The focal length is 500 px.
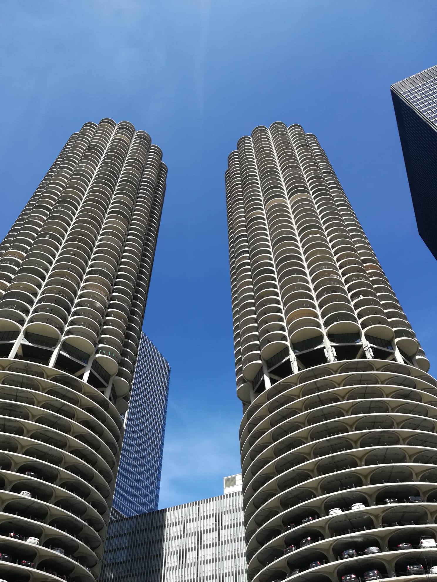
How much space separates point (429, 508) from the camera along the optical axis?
46719 millimetres

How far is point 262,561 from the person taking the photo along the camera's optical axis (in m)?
54.4

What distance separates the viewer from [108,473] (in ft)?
221

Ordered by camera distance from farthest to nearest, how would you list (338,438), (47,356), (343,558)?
(47,356)
(338,438)
(343,558)

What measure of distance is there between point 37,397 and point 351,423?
37.6m

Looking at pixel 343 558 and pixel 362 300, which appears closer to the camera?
pixel 343 558

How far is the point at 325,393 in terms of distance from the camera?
195ft

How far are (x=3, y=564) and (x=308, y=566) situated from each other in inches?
1127

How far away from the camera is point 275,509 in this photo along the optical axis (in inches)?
2169

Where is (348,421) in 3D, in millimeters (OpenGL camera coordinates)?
(14323, -14452, -55625)

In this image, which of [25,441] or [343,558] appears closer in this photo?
[343,558]

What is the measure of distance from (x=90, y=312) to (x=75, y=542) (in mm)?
33613

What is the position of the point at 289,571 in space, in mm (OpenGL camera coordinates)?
(6947, -27602, -49531)

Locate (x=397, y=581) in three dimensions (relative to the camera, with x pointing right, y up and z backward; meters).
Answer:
(14.43, -23.47, -40.59)

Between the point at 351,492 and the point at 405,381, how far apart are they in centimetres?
1849

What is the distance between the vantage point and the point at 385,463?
51.9 meters

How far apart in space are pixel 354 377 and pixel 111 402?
35.3 meters

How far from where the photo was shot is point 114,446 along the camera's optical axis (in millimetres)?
70000

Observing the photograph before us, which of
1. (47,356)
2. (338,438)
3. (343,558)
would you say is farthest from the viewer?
(47,356)

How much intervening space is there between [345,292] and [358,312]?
4093 millimetres

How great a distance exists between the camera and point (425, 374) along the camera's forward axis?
2562 inches

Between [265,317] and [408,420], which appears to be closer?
[408,420]

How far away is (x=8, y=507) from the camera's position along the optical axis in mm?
53188
